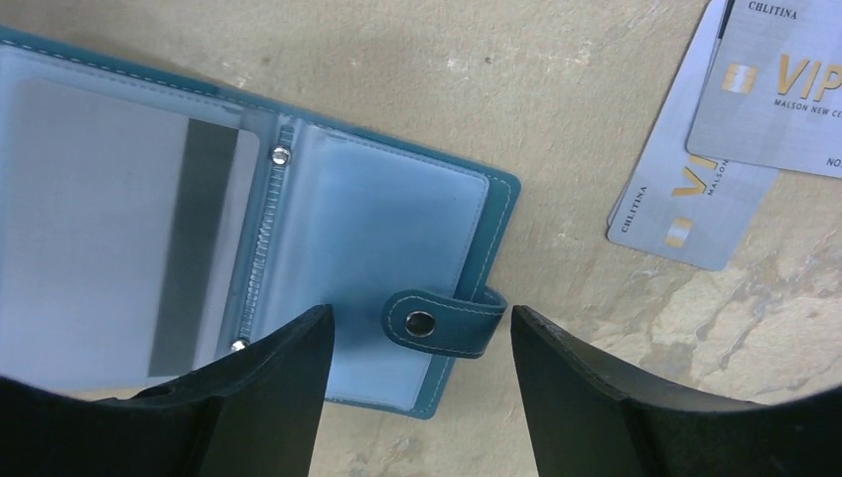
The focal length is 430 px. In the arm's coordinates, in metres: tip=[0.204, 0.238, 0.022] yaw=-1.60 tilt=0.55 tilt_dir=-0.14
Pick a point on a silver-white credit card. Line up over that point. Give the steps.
Silver-white credit card: at (767, 123)
Where the gripper would land: (423, 320)
Error right in the image: about 0.124 m
Error up in the image: about 0.067 m
Image right, in the arm's axes = (cos(yaw), sin(yaw)) = (cos(-1.60), sin(-1.60)) = (-0.029, -1.000)
Image up, in the arm's axes = (-sin(yaw), cos(yaw)) = (1.000, -0.029)
Move = error right * image right + error up * image up = 0.124 * (-0.029, -1.000) + 0.067 * (1.000, -0.029) = (0.063, -0.126) m
Goal = tip + move = (0.204, 0.238) + (0.063, -0.126) = (0.267, 0.112) m
Distance to move = sqrt(0.063^2 + (-0.126)^2) = 0.141 m
Lined up to begin with (within 0.02 m)? 0.141 >= 0.02, so no
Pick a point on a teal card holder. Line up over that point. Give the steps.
Teal card holder: at (211, 211)
Where the gripper would land: (423, 320)
Error right in the image: about -0.064 m
Error up in the image: about 0.040 m
Image right, in the arm's axes = (cos(yaw), sin(yaw)) = (cos(-1.60), sin(-1.60)) = (-0.029, -1.000)
Image up, in the arm's axes = (-sin(yaw), cos(yaw)) = (1.000, -0.029)
Move = error right * image right + error up * image up = -0.064 * (-0.029, -1.000) + 0.040 * (1.000, -0.029) = (0.042, 0.063) m
Goal = tip + move = (0.204, 0.238) + (0.042, 0.063) = (0.246, 0.301) m
Distance to move = sqrt(0.042^2 + 0.063^2) = 0.076 m
Lined up to begin with (within 0.02 m)? 0.076 >= 0.02, so no
